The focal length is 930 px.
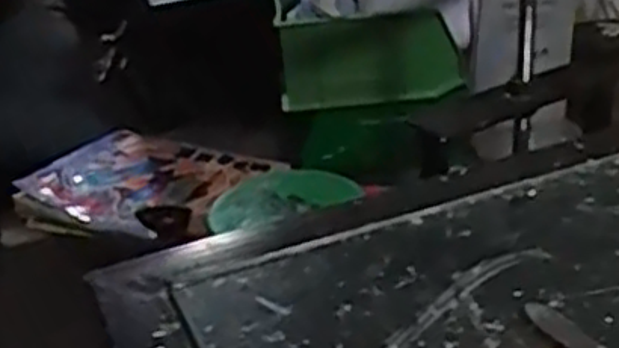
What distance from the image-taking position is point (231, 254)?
473 mm

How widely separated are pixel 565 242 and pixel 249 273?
156 millimetres

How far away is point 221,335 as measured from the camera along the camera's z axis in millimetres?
416

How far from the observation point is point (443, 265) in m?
0.441

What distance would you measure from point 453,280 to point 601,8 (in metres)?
0.632

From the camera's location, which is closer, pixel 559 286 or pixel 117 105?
pixel 559 286

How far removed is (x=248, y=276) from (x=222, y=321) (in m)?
0.033

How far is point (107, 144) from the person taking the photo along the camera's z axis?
96.0 centimetres

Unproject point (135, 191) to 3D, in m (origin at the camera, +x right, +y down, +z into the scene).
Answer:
(-0.162, 0.016, 0.888)

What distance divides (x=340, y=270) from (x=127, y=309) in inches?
3.97

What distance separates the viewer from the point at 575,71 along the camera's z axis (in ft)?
1.961

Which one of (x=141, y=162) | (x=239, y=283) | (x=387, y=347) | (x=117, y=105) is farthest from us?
(x=117, y=105)

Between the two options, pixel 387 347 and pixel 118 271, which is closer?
pixel 387 347

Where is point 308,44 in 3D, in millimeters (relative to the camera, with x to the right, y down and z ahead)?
(0, -113, 817)

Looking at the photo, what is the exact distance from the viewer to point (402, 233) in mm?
473

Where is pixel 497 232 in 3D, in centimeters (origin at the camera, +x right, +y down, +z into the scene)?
(9.6, 3.0, 46.7)

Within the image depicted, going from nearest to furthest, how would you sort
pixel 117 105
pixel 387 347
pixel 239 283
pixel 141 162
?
pixel 387 347 → pixel 239 283 → pixel 141 162 → pixel 117 105

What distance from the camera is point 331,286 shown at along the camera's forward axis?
436mm

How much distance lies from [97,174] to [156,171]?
0.194 feet

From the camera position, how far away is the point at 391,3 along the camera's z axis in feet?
2.710

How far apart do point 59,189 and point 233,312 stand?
503 mm

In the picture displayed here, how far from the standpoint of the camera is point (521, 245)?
453mm
